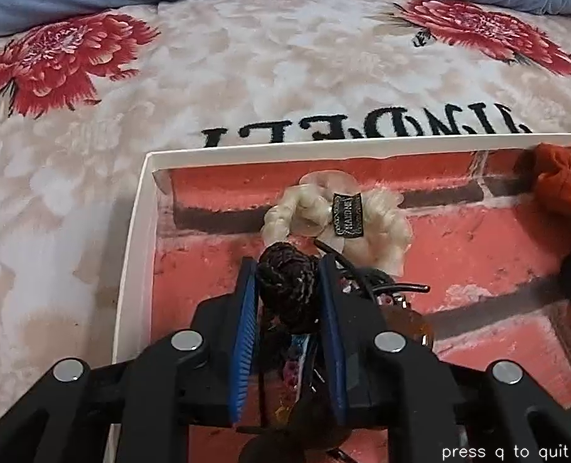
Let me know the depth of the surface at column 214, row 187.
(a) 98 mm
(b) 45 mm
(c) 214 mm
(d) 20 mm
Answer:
(c)
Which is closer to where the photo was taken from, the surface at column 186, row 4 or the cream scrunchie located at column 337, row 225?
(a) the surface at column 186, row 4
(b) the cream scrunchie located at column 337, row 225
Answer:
(b)
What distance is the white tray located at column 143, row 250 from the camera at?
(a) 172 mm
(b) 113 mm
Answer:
(a)
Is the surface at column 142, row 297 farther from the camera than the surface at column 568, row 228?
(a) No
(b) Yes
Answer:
(a)
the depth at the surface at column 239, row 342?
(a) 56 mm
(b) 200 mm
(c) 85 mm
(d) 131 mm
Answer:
(c)
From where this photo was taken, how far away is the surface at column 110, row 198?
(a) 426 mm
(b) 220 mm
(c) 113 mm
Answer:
(b)
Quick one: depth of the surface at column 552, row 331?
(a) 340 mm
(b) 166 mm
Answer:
(b)
